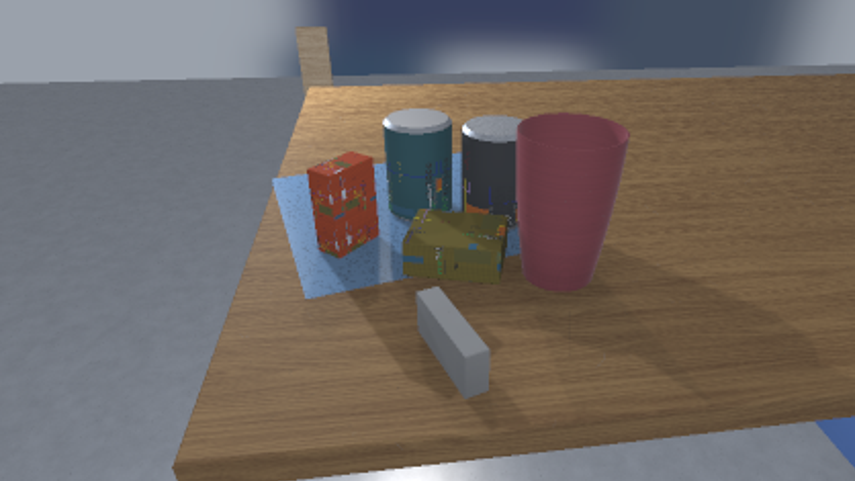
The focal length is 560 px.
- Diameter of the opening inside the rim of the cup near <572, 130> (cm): 9
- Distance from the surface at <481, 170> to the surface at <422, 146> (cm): 7
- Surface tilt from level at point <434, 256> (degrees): 89
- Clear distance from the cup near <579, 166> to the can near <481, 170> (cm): 4
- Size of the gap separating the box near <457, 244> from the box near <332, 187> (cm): 5
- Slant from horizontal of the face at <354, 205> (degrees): 90
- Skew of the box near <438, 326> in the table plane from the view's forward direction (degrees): 23
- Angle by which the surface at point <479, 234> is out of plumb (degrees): 90
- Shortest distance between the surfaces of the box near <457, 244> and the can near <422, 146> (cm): 3
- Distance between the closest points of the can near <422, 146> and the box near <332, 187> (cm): 4
